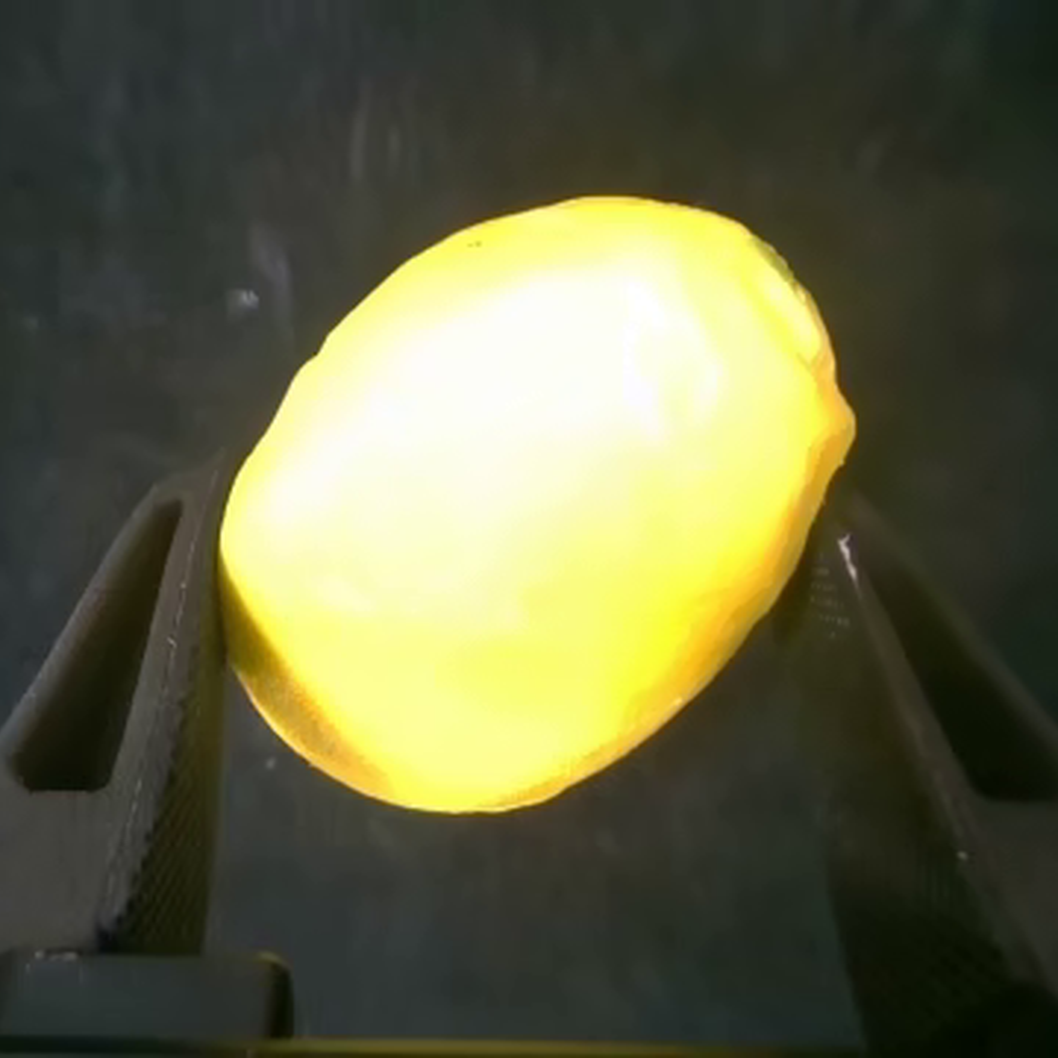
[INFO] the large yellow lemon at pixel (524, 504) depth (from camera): 0.099 m
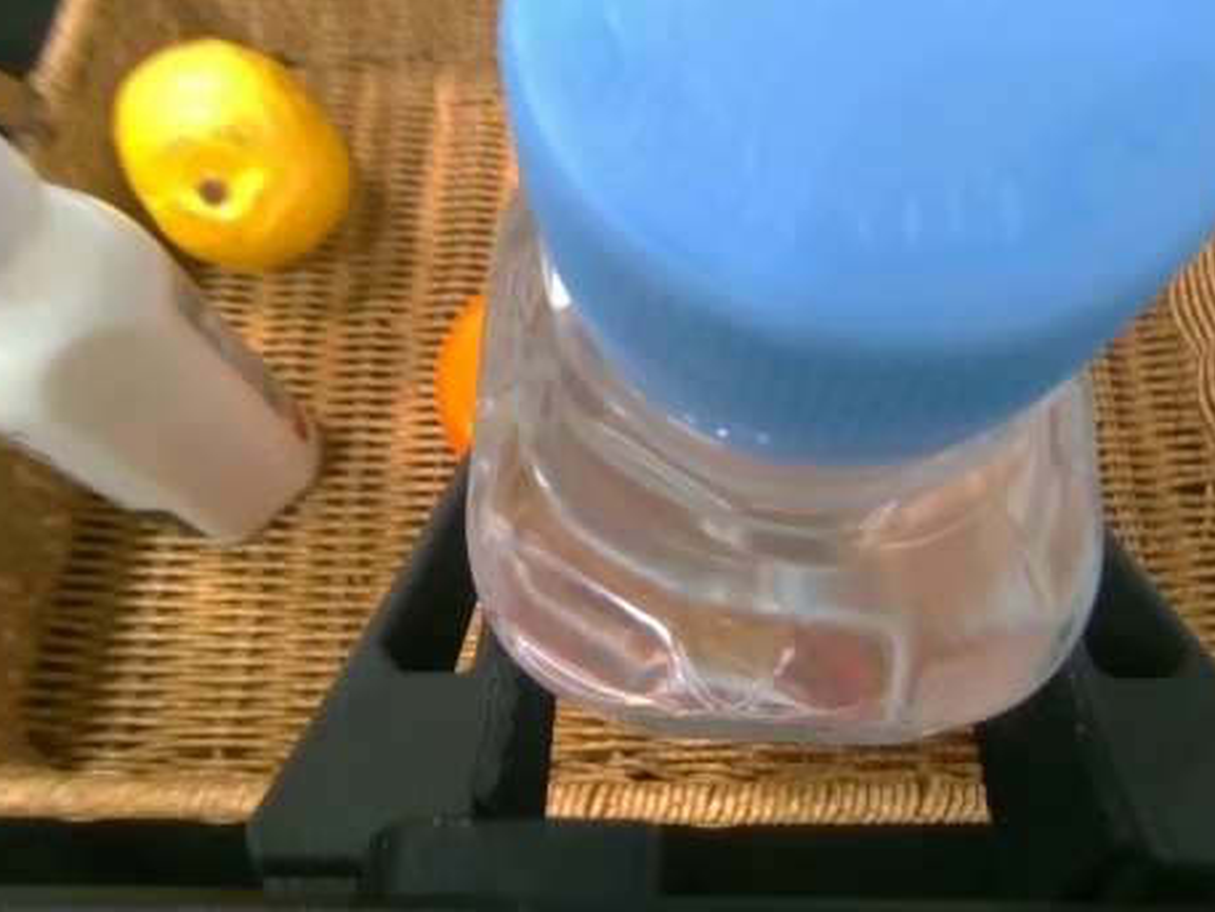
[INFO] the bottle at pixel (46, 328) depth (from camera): 0.174 m
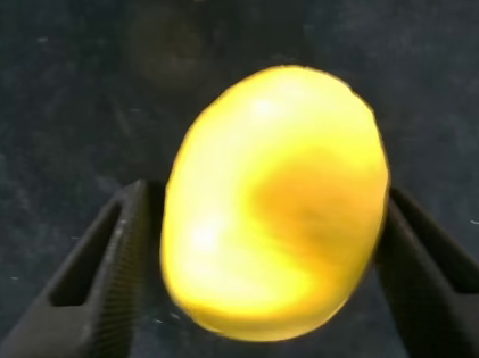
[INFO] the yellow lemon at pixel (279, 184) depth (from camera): 0.082 m
